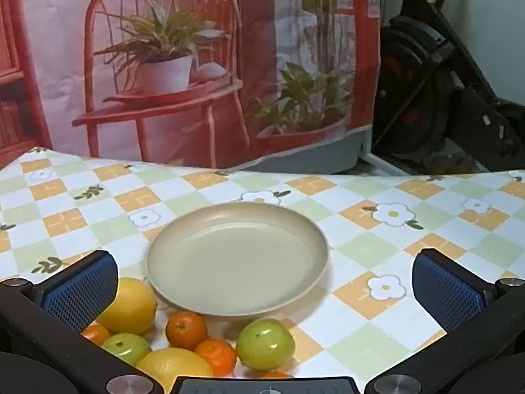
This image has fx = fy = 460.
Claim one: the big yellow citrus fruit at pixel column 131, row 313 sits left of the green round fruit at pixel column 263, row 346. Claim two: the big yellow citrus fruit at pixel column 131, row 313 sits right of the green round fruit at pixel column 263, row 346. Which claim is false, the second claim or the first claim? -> the second claim
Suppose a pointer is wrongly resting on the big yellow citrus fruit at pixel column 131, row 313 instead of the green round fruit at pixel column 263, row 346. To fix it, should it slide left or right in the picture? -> right
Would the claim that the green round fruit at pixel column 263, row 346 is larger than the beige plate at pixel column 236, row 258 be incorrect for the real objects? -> yes
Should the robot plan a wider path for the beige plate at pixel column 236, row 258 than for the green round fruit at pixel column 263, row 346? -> yes
